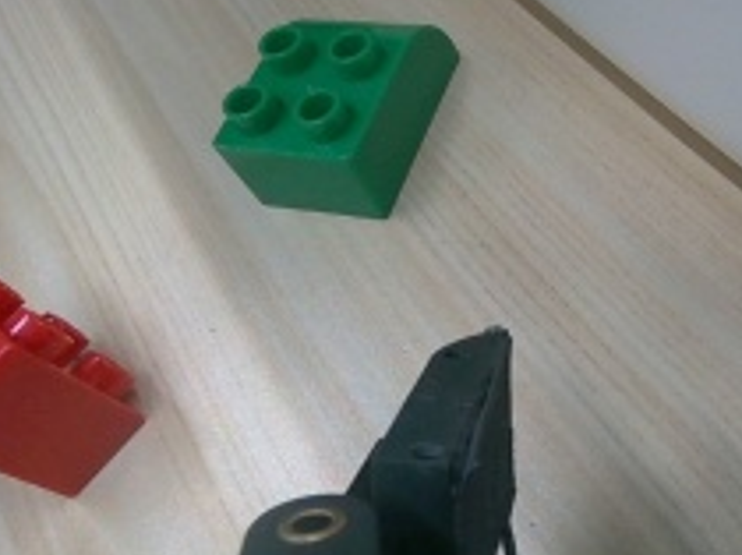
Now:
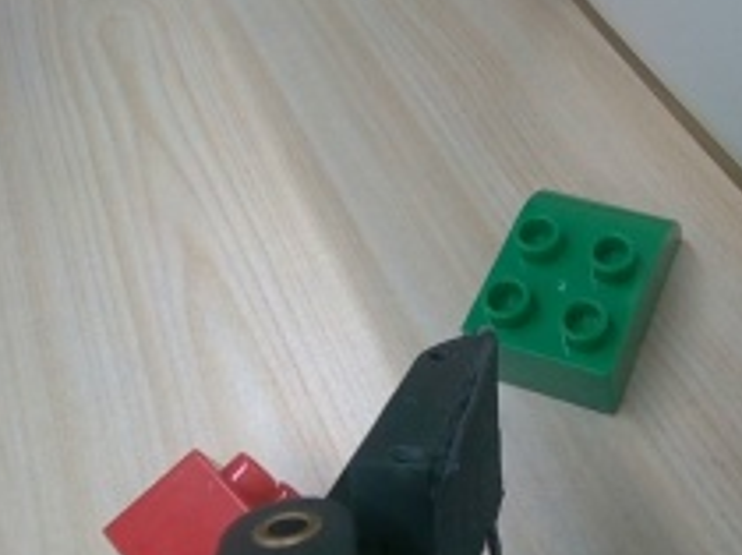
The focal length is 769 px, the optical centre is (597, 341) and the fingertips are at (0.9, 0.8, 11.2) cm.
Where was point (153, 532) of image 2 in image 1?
out of view
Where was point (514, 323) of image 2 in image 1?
[259, 126]
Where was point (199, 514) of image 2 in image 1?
out of view
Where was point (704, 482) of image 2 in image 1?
[471, 263]
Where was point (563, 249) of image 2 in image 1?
[312, 57]
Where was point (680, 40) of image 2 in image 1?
out of view
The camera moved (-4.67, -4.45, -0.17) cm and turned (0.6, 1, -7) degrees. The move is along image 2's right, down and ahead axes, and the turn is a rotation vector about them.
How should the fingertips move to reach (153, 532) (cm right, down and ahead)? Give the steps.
Same point in image 1: out of view, so can't triangulate
Depth by eye ≈ 12.3 cm
Right of the camera = (x - centre x) * depth / focal length = (153 - 597) * 12.3 / 769 = -7.1 cm
Down from the camera = (y - centre y) * depth / focal length = (532 - 341) * 12.3 / 769 = 3.1 cm
Offset = (right, down, depth) - fingertips = (-7.1, 3.1, 12.3) - (0.9, 0.8, 11.2) = (-8.0, 2.3, 1.1) cm
Between the fingers? no
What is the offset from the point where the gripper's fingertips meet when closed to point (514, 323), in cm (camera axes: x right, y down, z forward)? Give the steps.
Same point in image 1: (259, 126)
Lens distortion: small
Without the rotation = (259, 126) rotated by (-0.6, -1, 7) degrees = (272, 93)
Disparity in x = 272 - 514 = -242 px
Pixels from centre = 272 - 597 = -325 px
Depth = (focal length * move right - pixels from centre * move ahead) / disparity = (769 * (-4.67) - (-325) * (-0.17)) / (-242) = (-3591.23 - 55.25) / (-242) = -3646.48 / (-242) = 15.1 cm
Right of the camera = (x - centre x) * depth / focal length = (514 - 597) * 15.1 / 769 = -1.6 cm
Down from the camera = (y - centre y) * depth / focal length = (323 - 341) * 15.1 / 769 = -0.4 cm
Offset = (right, down, depth) - fingertips = (-1.6, -0.4, 15.1) - (0.9, 0.8, 11.2) = (-2.5, -1.2, 3.9) cm
Between the fingers? no
